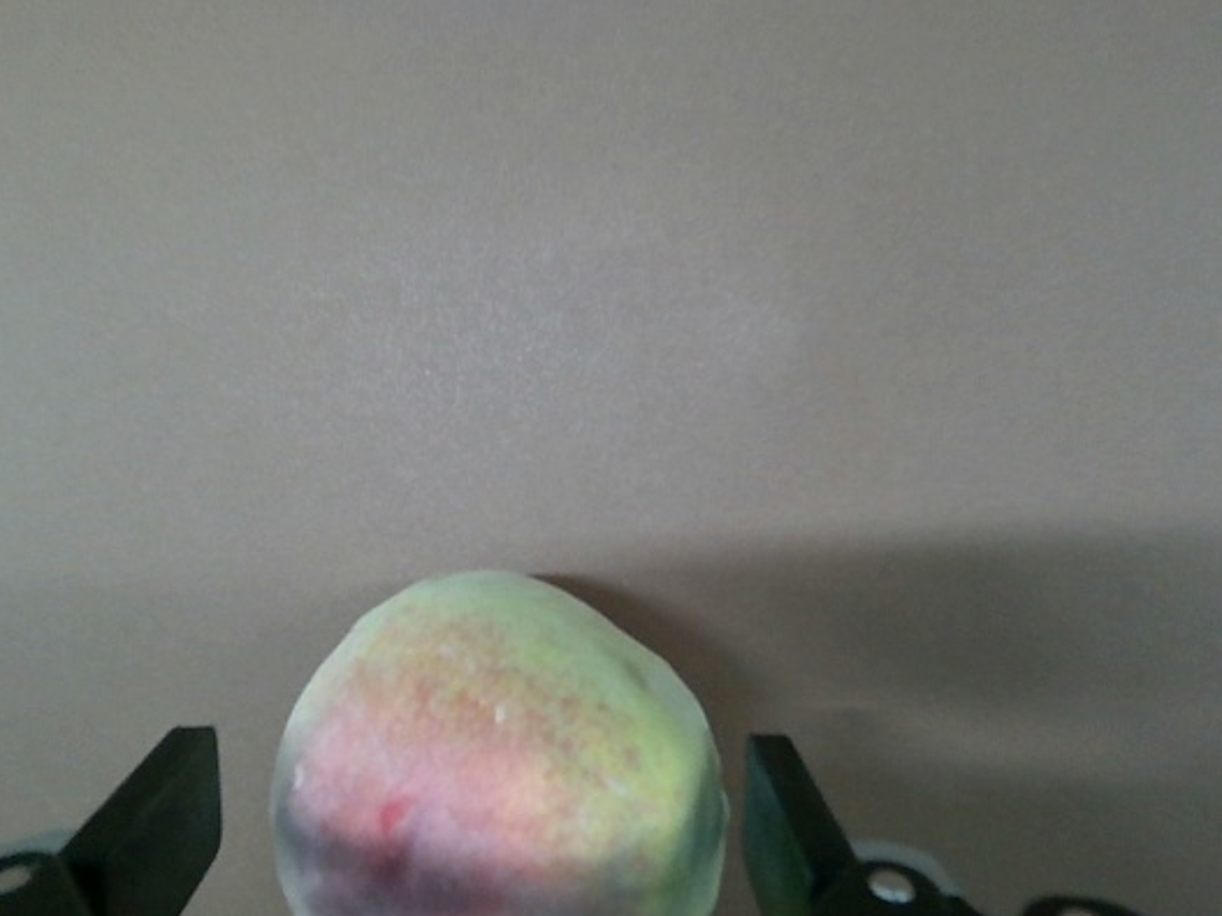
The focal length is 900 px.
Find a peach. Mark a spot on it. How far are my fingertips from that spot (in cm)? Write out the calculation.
Where the fingertips would meet: at (489, 752), depth: about 16.4 cm
Peach: at (499, 805), depth: about 12.6 cm
Ahead = object depth - fingertip depth = 12.6 - 16.4 = -3.8 cm
Right of the fingertips: about 0.4 cm
Down from the fingertips: about -0.6 cm
Total distance = sqrt(ahead^2 + right^2 + down^2) = sqrt((-3.8)^2 + 0.4^2 + (-0.6)^2) = 3.9 cm
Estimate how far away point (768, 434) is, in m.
0.179
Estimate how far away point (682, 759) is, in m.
0.133
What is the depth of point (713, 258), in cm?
18.4
